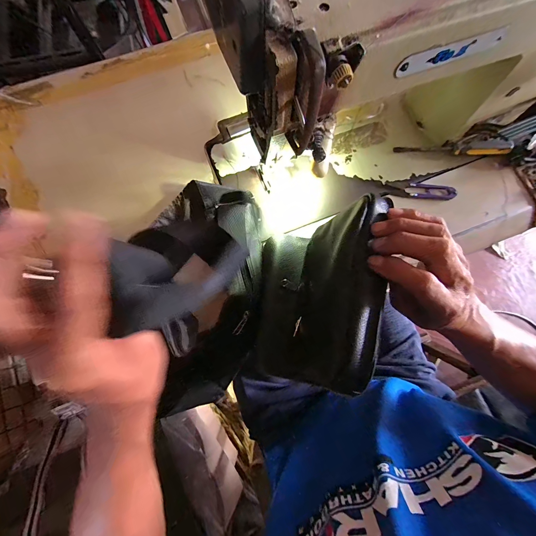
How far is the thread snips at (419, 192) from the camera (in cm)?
39.7
